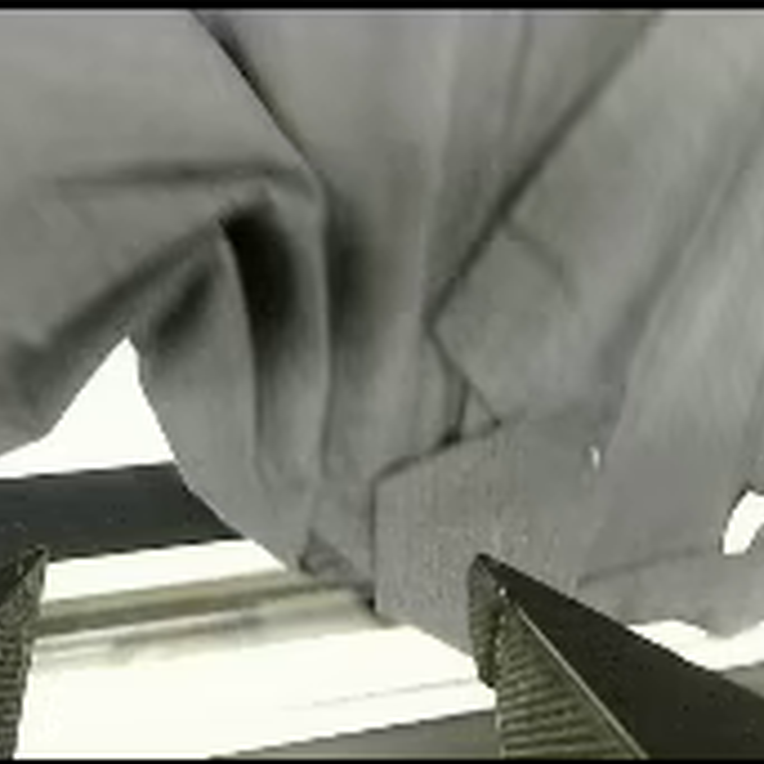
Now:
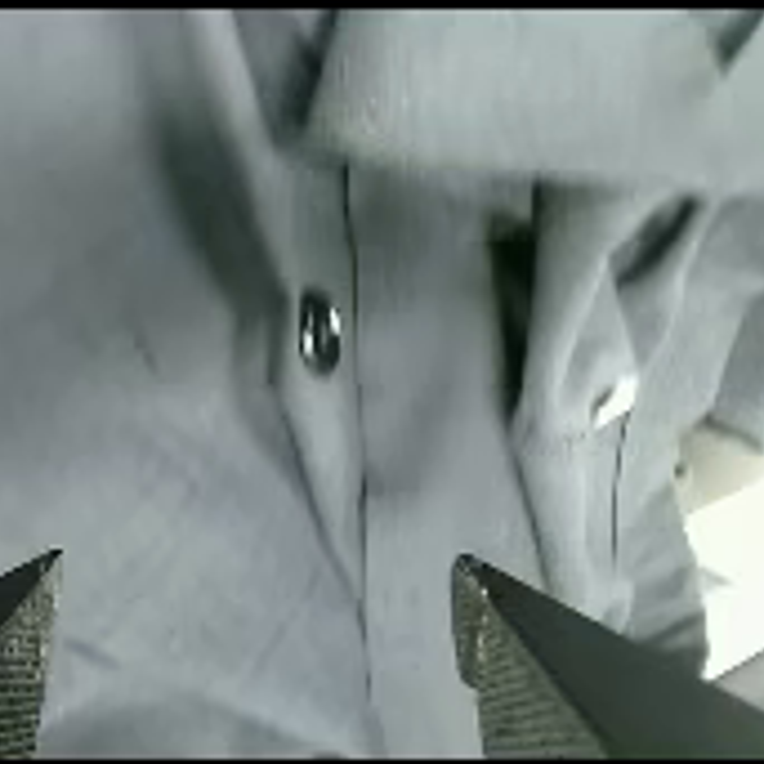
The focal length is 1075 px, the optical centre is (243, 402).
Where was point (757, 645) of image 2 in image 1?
out of view
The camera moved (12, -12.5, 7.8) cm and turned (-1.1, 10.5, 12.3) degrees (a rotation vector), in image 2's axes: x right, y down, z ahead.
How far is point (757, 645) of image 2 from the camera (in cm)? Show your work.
In image 1: out of view, so can't triangulate
Depth by eye ≈ 51.5 cm
